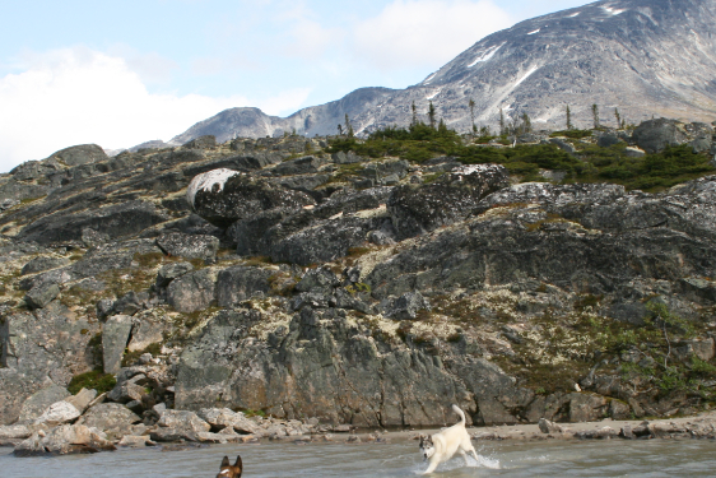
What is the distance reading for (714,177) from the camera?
1303 inches

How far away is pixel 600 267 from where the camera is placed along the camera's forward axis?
29470mm

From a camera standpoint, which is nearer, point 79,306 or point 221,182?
point 79,306

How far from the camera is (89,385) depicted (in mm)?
29858

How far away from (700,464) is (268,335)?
17366 millimetres

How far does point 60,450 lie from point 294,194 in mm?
23802

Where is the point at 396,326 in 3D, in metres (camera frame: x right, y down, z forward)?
(1.43, 3.20, 27.20)

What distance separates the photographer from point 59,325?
32.4 m

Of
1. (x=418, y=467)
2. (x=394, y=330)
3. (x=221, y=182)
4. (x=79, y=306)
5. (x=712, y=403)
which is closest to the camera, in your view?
(x=418, y=467)

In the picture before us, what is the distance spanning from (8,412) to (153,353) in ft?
18.3

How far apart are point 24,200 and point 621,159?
150 ft

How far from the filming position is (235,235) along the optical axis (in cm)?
4238

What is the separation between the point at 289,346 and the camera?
27618 mm

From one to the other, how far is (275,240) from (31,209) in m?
25.5

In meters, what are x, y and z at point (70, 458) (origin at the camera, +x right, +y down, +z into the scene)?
(-8.10, 6.24, 21.80)

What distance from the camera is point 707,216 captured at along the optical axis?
98.3 feet

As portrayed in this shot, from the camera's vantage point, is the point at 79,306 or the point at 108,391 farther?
the point at 79,306

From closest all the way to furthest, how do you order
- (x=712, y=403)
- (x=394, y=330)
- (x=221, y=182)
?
1. (x=712, y=403)
2. (x=394, y=330)
3. (x=221, y=182)

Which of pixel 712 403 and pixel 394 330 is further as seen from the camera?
pixel 394 330

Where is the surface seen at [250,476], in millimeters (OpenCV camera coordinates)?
(-2406, 5327, 16867)

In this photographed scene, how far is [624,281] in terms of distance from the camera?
2870cm

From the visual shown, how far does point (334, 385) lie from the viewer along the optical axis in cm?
2628

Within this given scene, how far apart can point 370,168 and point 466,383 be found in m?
24.9
